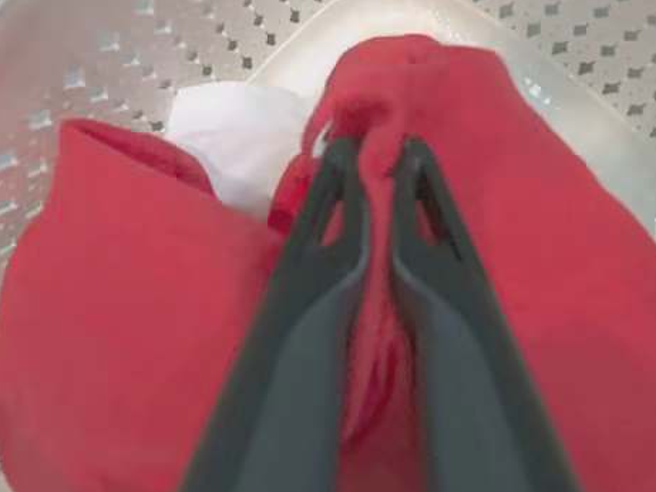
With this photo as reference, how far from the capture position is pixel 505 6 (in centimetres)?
23.6

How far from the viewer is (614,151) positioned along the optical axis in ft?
0.879

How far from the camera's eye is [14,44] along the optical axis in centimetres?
12.8

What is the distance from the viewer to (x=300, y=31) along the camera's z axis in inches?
8.82
